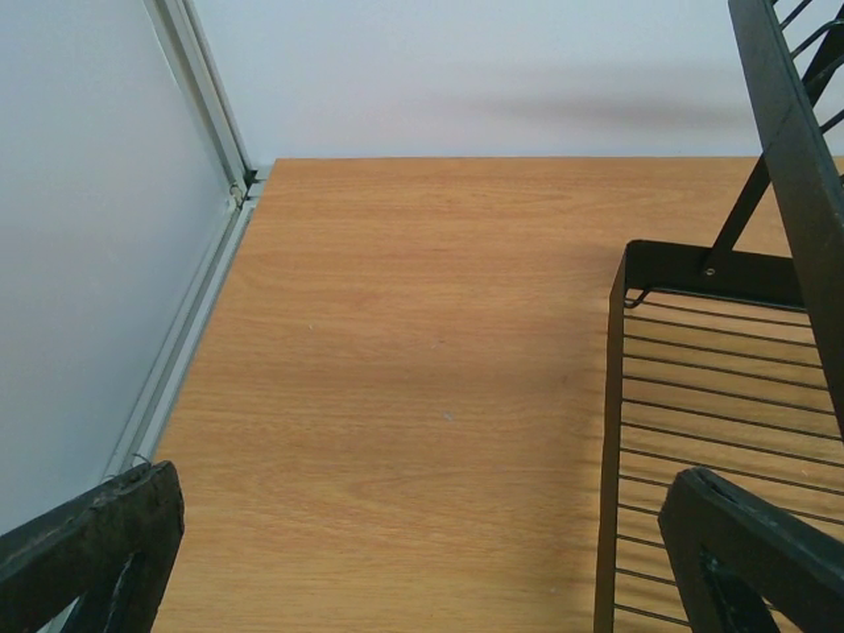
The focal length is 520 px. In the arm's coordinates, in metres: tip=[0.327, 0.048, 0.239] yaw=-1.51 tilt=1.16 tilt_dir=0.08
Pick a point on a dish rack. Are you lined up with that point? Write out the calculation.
Dish rack: pixel (725, 336)
Spot straight below the gripper: below the picture
Error right in the picture ≈ 0.219 m
Error up in the picture ≈ 0.208 m
Picture right, in the arm's axes = (cos(yaw), sin(yaw)) = (cos(-1.51), sin(-1.51)) = (0.061, -0.998)
Picture up, in the arm's axes = (-sin(yaw), cos(yaw)) = (0.998, 0.061)
Move = error right * picture right + error up * picture up = 0.219 * (0.061, -0.998) + 0.208 * (0.998, 0.061) = (0.221, -0.206) m
Target = tip + move = (0.327, 0.048) + (0.221, -0.206) = (0.548, -0.158) m
Distance to move = sqrt(0.221^2 + (-0.206)^2) = 0.302 m
Lined up (within 0.02 m)? 0.302 >= 0.02, so no
